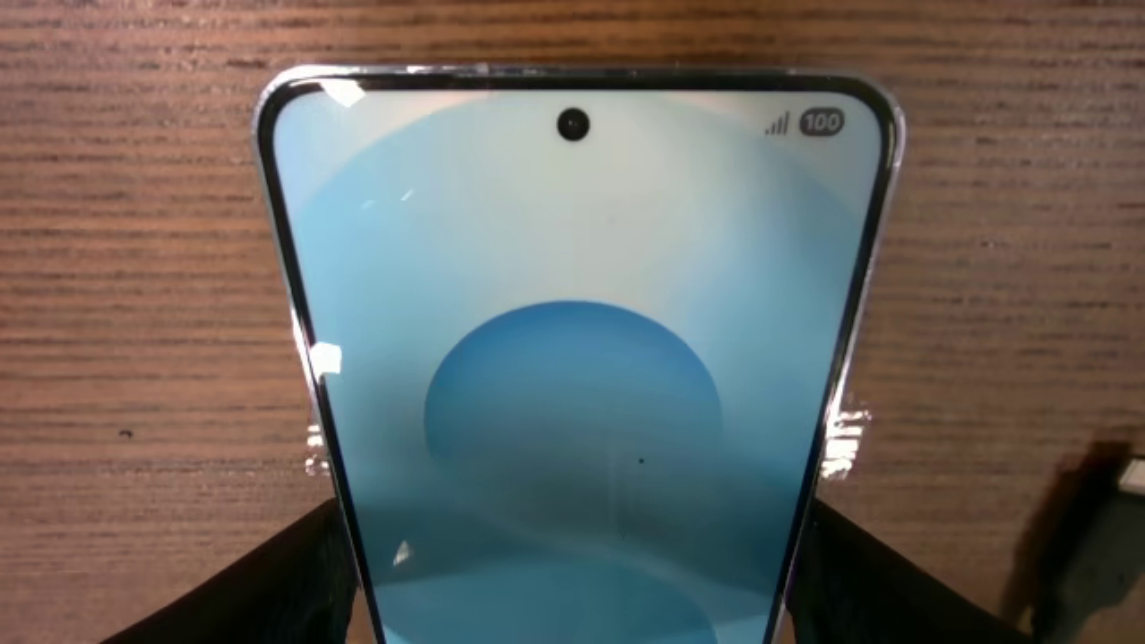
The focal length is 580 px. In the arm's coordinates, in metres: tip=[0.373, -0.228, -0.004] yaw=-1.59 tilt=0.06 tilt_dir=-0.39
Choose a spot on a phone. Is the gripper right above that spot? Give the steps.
Phone: pixel (578, 238)
Spot straight below the gripper: (567, 528)
Gap right in the picture ≈ 0.000 m
Gap up in the picture ≈ 0.050 m
Picture right, in the arm's axes = (cos(yaw), sin(yaw)) = (cos(-1.59), sin(-1.59)) = (-0.019, -1.000)
Picture up, in the arm's axes = (-sin(yaw), cos(yaw)) = (1.000, -0.019)
Move = gap right × picture right + gap up × picture up = 0.000 × (-0.019, -1.000) + 0.050 × (1.000, -0.019) = (0.050, -0.001) m
Target = tip + move = (0.373, -0.228) + (0.050, -0.001) = (0.423, -0.229) m
Length of the move = √(0.050² + (-0.001)²) = 0.050 m
Lined up (within 0.02 m)? 0.050 ≥ 0.02, so no
